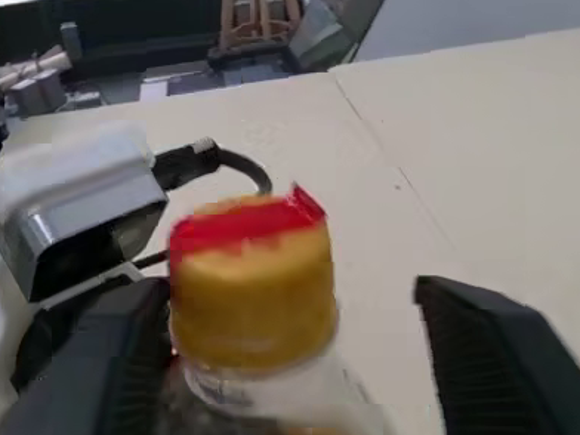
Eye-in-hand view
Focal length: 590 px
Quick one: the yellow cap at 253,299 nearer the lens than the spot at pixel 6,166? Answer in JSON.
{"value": true}
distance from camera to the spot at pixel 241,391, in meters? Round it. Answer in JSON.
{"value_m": 0.10}
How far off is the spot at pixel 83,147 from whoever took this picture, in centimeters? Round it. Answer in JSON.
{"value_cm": 16}
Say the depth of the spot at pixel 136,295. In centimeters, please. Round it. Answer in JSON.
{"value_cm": 9}
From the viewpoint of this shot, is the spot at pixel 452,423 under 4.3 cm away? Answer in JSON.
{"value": false}
